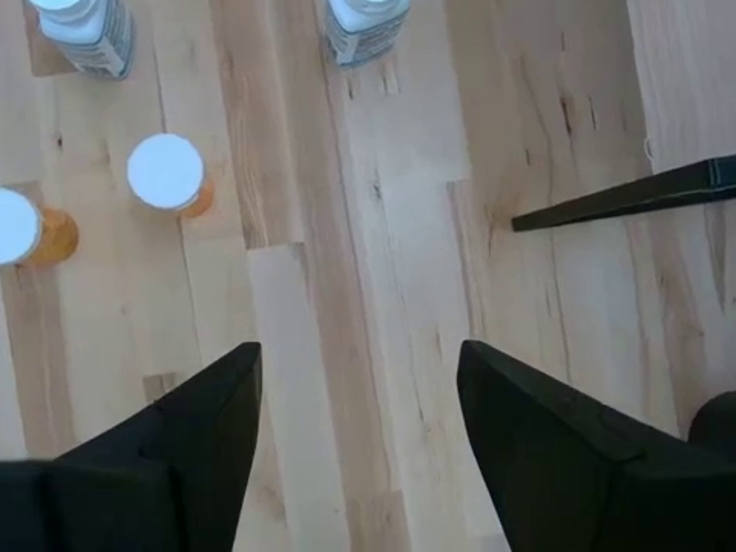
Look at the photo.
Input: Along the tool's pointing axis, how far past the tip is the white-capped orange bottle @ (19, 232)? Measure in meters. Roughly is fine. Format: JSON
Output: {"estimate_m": 0.19}
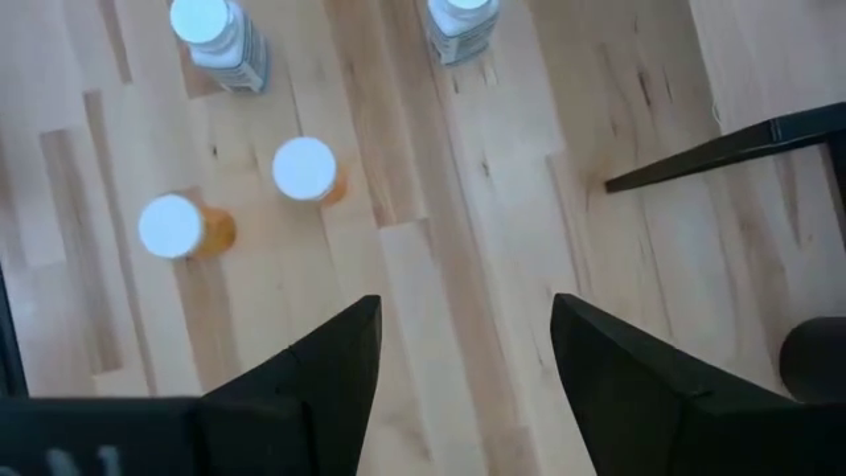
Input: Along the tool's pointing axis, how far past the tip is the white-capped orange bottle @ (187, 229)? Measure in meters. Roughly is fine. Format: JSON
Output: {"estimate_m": 0.19}
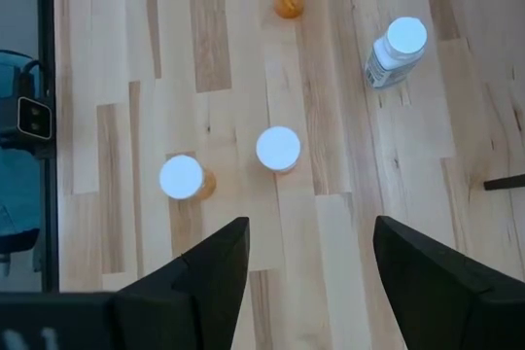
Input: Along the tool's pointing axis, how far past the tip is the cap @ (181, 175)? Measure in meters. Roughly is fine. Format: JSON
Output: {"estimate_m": 0.21}
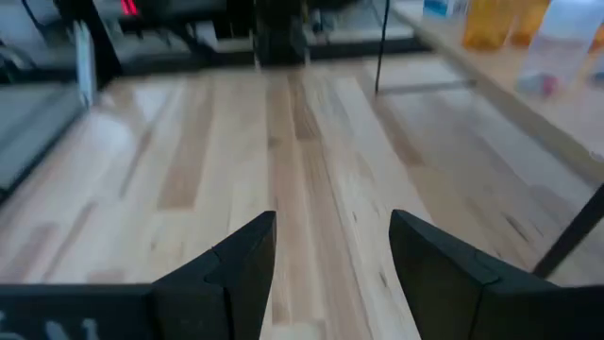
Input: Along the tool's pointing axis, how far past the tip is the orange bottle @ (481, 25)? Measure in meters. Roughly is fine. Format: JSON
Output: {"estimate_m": 0.23}
